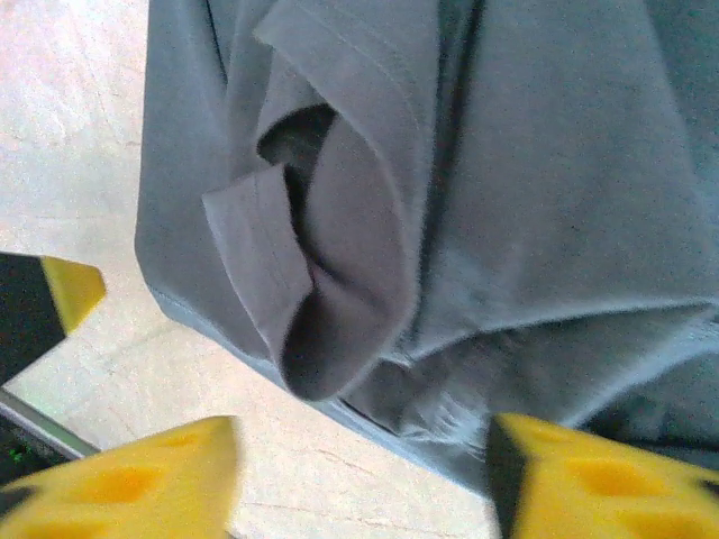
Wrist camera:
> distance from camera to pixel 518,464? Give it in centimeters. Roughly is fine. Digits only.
8
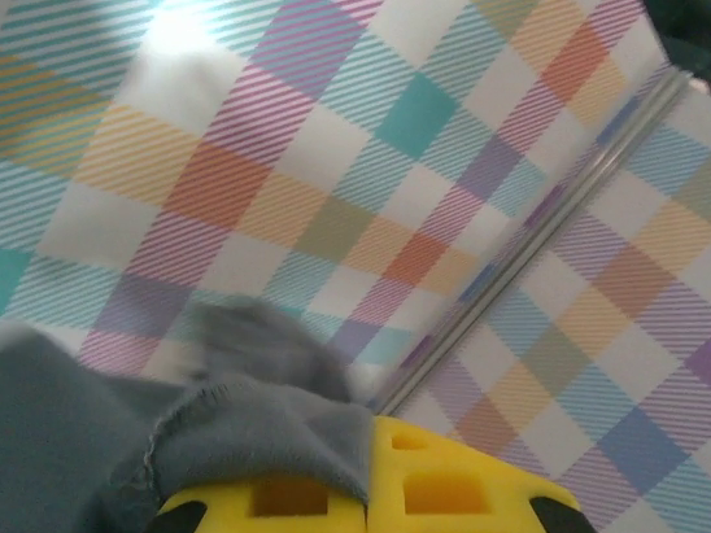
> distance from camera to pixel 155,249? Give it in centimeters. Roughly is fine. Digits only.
54
